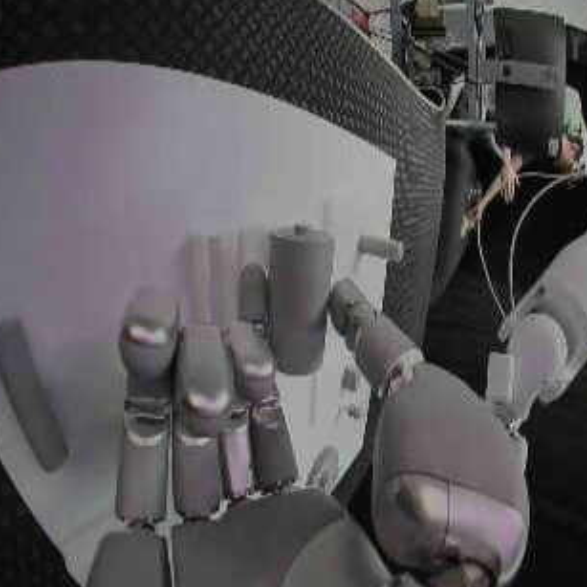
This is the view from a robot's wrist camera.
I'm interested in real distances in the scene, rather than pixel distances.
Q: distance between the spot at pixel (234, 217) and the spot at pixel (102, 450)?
about 4.6 inches
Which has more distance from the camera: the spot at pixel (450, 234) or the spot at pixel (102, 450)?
the spot at pixel (450, 234)
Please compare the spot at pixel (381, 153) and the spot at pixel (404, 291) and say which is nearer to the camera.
the spot at pixel (381, 153)
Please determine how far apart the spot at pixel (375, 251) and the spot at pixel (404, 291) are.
about 8.8 inches
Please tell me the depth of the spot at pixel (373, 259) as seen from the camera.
about 11.3 inches
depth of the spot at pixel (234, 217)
about 5.4 inches
